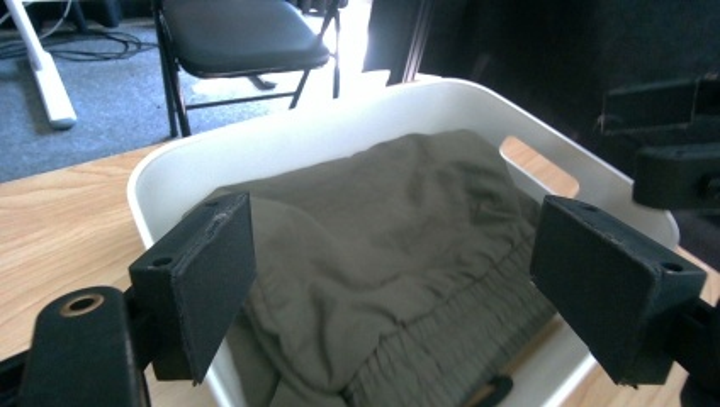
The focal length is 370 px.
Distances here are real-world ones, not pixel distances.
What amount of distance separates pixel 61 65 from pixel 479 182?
70.68 inches

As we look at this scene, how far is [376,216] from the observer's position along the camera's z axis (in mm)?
260

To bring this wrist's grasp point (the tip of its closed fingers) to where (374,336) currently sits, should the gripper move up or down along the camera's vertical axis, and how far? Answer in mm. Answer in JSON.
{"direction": "down", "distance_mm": 60}

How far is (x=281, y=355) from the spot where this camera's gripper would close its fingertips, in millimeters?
100

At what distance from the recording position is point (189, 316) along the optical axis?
65 mm

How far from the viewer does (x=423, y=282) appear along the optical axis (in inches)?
8.87

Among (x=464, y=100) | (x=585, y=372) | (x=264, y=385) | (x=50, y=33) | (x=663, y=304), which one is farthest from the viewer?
(x=50, y=33)

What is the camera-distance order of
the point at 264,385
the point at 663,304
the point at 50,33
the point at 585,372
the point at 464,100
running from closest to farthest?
the point at 663,304, the point at 585,372, the point at 264,385, the point at 464,100, the point at 50,33

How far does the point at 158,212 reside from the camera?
7.77 inches

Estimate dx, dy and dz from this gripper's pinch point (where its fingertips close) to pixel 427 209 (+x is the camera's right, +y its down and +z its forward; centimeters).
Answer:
(4.0, -0.2, 15.7)

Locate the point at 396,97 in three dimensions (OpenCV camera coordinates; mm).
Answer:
(30, -82, 286)

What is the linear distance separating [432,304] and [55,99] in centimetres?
151.6

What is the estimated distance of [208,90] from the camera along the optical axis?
147.6cm

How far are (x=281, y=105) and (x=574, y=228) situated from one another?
143.9 cm

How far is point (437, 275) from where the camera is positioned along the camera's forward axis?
9.11 inches

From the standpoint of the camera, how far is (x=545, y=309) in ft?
0.693

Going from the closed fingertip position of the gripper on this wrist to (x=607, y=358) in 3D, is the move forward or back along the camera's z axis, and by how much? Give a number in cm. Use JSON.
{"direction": "back", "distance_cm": 4.7}

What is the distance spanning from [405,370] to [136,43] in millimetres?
1938

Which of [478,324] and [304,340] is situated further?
[478,324]

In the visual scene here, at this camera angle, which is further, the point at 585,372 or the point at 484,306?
the point at 484,306

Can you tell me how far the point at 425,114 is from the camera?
1.044ft

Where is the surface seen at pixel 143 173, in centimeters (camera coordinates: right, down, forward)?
(-10.7, -1.4, 18.2)

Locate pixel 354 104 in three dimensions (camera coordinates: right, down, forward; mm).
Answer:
(-3, -70, 262)

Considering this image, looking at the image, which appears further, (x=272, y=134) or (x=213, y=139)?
(x=272, y=134)

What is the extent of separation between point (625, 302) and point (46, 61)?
5.959 feet

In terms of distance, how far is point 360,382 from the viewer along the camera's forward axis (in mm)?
170

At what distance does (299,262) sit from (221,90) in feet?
4.842
